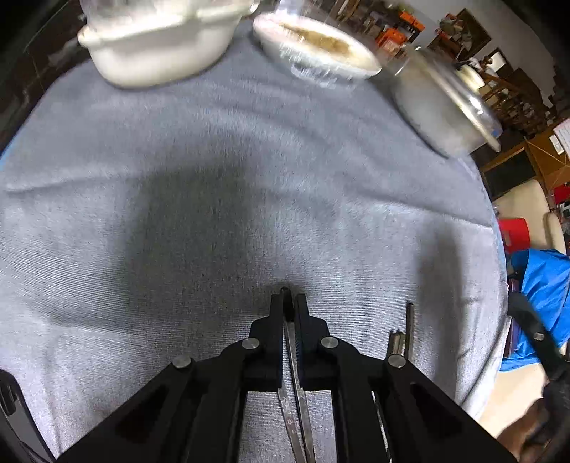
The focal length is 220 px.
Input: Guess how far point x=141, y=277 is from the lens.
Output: 11.2 centimeters
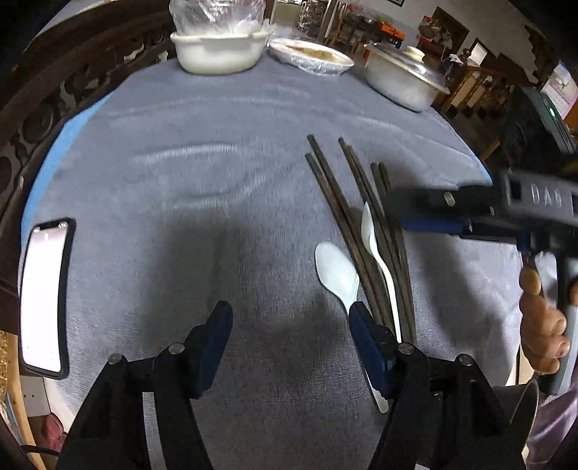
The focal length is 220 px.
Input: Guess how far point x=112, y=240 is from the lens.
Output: 13.9 centimeters
